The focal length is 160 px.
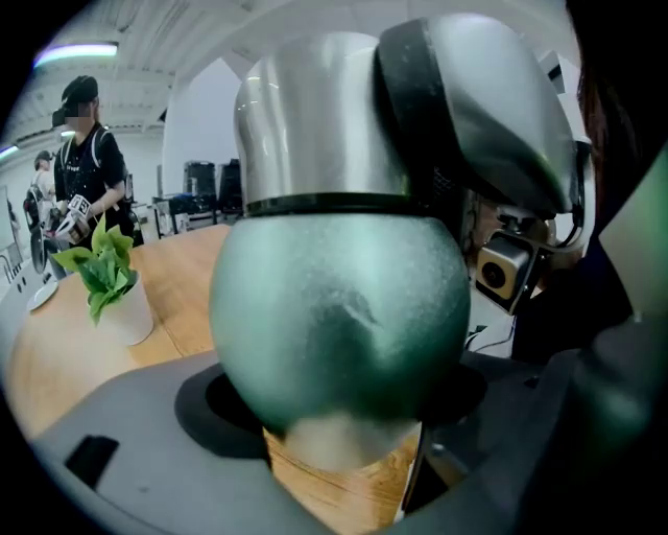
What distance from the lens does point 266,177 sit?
0.154 feet

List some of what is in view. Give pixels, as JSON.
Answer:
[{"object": "steel lid", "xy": [313, 124]}]

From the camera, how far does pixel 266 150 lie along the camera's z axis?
0.04 m

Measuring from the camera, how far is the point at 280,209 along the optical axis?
0.05 metres

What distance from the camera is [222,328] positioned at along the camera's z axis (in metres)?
0.04

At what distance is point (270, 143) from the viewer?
4.4 cm

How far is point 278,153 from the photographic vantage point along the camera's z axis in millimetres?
44
